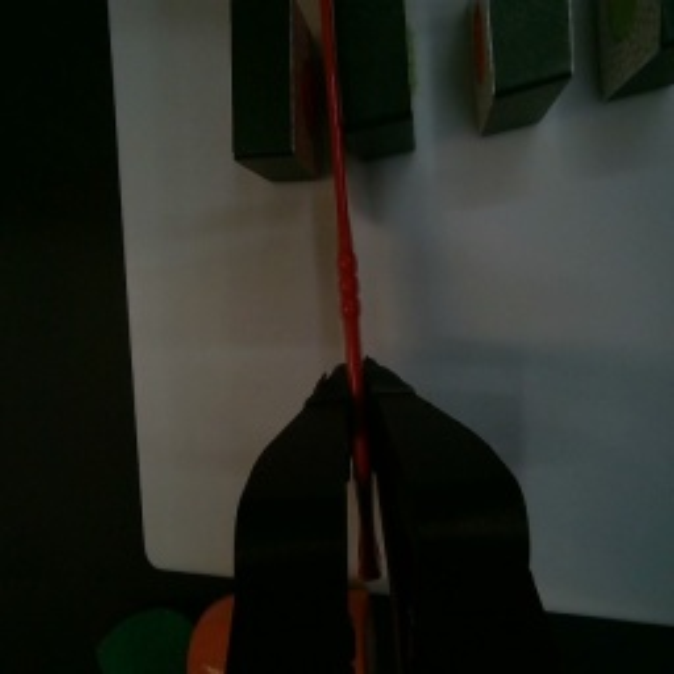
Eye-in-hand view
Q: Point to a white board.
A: (525, 343)
